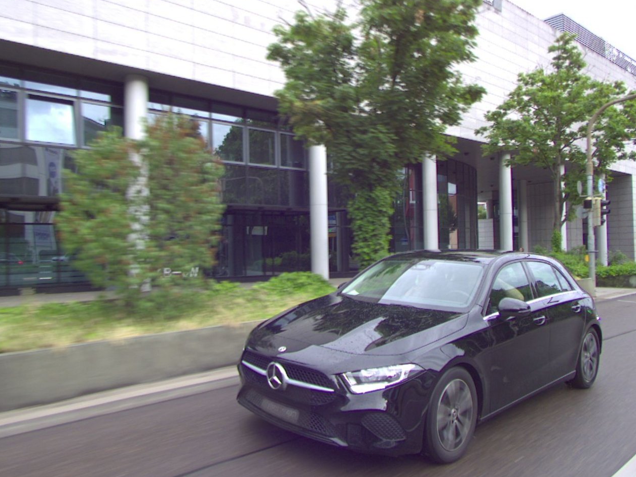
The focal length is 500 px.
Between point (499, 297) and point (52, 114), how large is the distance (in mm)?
13606

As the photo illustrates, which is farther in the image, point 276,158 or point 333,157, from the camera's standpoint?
point 276,158

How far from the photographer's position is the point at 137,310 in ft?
23.6

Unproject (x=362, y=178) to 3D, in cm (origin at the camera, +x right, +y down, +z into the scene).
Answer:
(110, -146, 1270)

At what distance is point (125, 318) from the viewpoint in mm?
7317

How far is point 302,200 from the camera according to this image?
20.2m

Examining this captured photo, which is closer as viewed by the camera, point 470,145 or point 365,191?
point 365,191

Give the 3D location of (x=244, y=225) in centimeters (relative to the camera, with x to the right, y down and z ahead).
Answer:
(-310, -52, 2089)

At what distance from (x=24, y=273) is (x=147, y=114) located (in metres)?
10.9

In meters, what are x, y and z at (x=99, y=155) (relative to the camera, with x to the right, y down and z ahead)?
(-3.45, -1.25, 7.68)

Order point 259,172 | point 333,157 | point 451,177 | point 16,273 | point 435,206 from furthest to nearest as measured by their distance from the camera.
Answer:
point 451,177
point 435,206
point 259,172
point 16,273
point 333,157

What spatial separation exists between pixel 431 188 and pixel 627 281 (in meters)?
8.82

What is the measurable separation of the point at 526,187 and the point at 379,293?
43.2 m

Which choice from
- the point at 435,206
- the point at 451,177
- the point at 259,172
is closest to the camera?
the point at 259,172

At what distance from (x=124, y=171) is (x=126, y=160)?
3.59ft

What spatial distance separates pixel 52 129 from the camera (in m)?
14.0

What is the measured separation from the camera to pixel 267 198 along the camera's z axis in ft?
61.7

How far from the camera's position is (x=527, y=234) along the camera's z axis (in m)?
44.5

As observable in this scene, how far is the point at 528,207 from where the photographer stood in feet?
146

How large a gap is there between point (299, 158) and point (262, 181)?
484cm

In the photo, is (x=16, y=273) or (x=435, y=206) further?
(x=435, y=206)

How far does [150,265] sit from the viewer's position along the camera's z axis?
6699 mm

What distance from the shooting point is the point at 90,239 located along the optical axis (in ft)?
21.4
